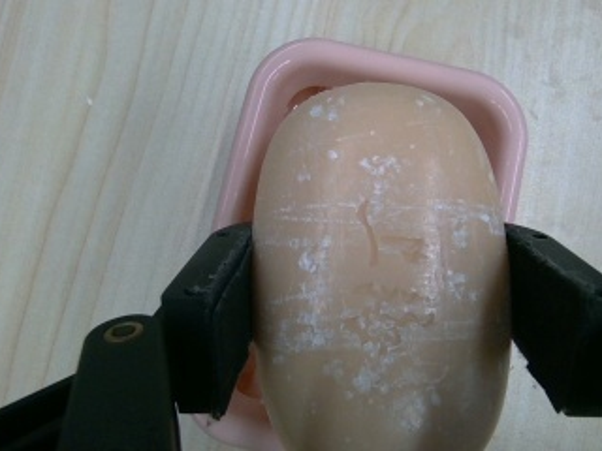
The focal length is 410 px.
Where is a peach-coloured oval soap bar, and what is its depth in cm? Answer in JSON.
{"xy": [382, 305], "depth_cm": 7.3}
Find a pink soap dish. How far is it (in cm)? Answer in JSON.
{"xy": [315, 64], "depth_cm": 12.7}
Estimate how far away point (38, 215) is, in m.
0.152
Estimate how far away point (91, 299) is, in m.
0.149
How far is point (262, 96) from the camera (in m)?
0.124
